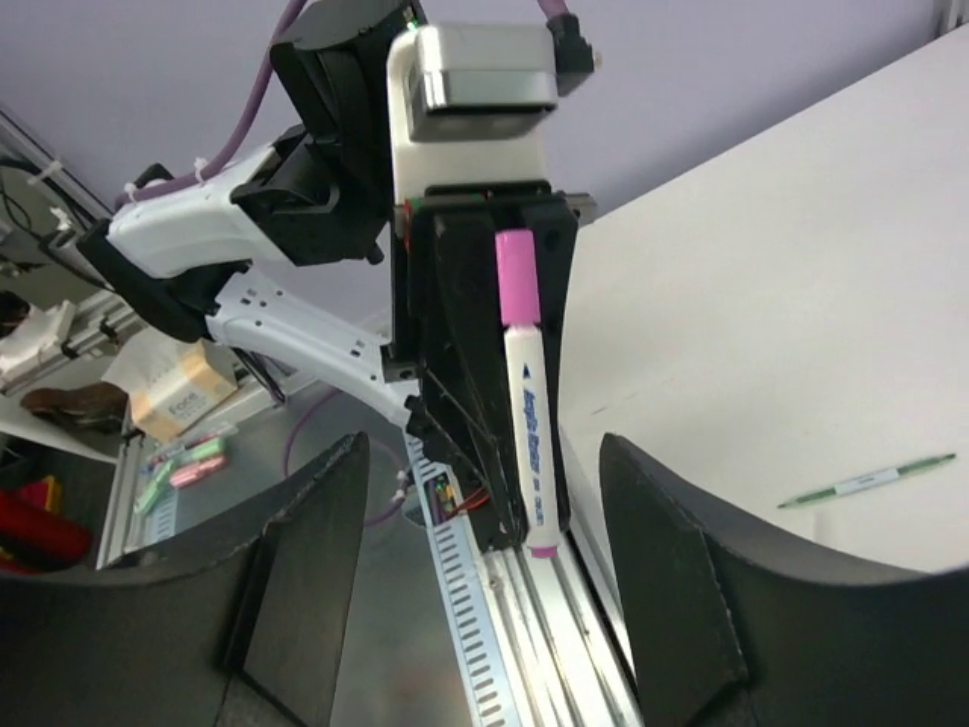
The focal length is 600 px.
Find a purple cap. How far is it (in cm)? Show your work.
Location: (512, 243)
Edges: (513, 230), (521, 325)
Span in the image = √((521 - 513)² + (325 - 230)²) = 95 px
Actual span ≈ 3.2 cm
Distance = focal length · actual span / span in the image = 600 · 3.2 / 95 = 20.2 cm
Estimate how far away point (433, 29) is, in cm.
16.6
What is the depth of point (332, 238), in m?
0.323
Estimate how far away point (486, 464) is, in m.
0.240
